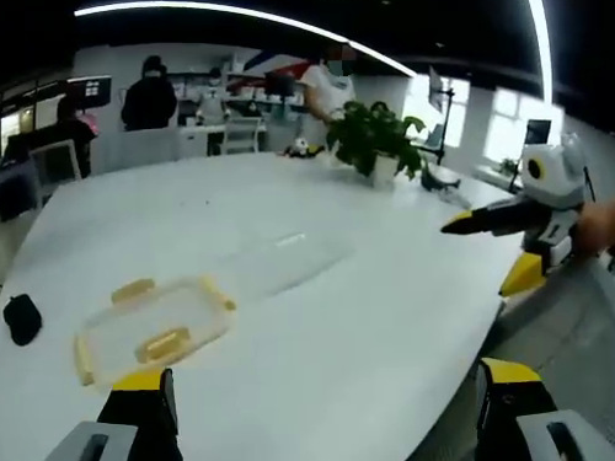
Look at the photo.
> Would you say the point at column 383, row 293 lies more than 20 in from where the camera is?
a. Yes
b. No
b
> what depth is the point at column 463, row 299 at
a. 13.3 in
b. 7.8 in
a
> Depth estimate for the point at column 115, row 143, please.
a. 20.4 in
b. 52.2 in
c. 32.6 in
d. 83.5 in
c
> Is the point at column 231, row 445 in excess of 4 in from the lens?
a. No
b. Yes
b
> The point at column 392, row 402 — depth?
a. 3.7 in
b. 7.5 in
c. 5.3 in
b
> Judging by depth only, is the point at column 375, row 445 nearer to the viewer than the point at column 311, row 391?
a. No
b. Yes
b
